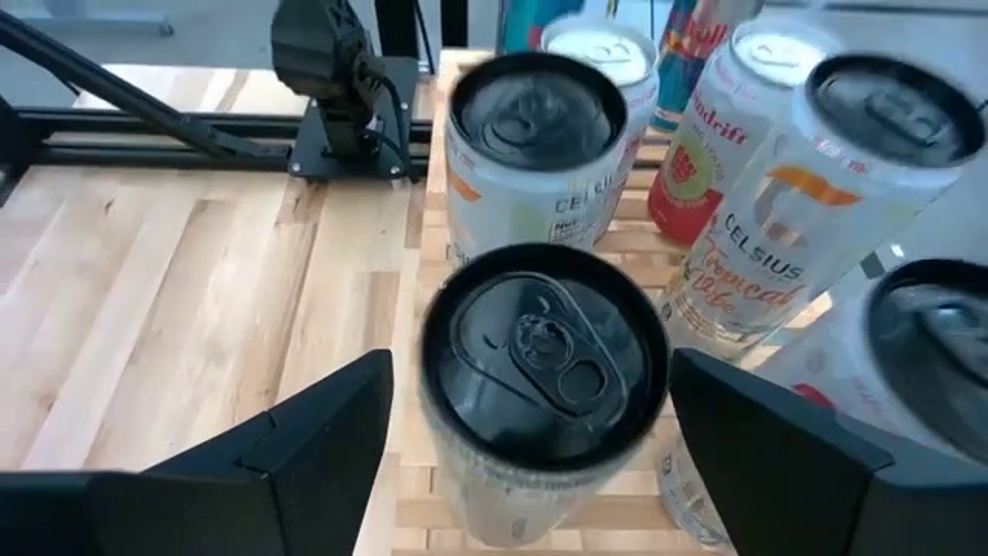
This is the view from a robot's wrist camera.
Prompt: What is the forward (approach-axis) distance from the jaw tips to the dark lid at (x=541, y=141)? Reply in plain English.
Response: Moving straight along its axis, the tool tip reaches the level of the dark lid at (x=541, y=141) after 53 millimeters.

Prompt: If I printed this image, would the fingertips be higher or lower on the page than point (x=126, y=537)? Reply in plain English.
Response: The fingertips are higher in the image.

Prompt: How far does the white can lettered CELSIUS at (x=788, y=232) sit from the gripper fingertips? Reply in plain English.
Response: The distance separating the white can lettered CELSIUS at (x=788, y=232) from the fingertips is 127 millimeters.

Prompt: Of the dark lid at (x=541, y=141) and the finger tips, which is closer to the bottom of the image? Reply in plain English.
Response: The finger tips are closer to the bottom edge than the dark lid at (x=541, y=141).

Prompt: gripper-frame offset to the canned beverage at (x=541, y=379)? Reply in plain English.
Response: In the end effector's own frame, reaching the canned beverage at (x=541, y=379) takes a move of 1 millimeter right, 2 millimeters down and 3 millimeters back.

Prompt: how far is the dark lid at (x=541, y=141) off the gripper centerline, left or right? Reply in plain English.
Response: For the fingers to line up with the dark lid at (x=541, y=141), the hand should shift 5 millimeters right.

